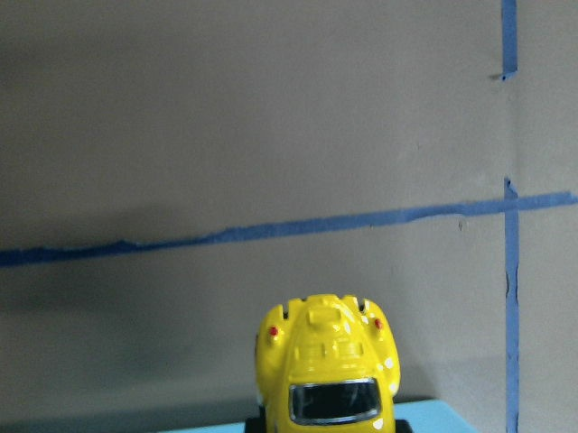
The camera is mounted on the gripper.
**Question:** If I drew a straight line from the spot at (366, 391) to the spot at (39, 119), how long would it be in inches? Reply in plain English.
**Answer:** The Euclidean distance from the spot at (366, 391) to the spot at (39, 119) measures 8.7 inches.

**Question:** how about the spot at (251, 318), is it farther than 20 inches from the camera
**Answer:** No.

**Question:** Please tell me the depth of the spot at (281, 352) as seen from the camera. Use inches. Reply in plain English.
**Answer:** The spot at (281, 352) sits 5.8 inches from the camera.

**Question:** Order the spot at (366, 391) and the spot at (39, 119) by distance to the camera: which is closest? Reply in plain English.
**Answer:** In this photo, of the spot at (366, 391) and the spot at (39, 119), the one closer to the camera is the spot at (366, 391).

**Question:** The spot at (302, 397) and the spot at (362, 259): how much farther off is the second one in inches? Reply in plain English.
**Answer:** The range offset of the spot at (362, 259) beyond the spot at (302, 397) is 5.3 inches.

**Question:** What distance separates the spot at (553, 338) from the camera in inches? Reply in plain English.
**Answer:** The camera is separated from the spot at (553, 338) by 12.0 inches.

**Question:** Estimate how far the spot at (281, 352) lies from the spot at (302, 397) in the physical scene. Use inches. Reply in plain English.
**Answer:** The segment joining the spot at (302, 397) and the spot at (281, 352) has a length of 0.7 inches.

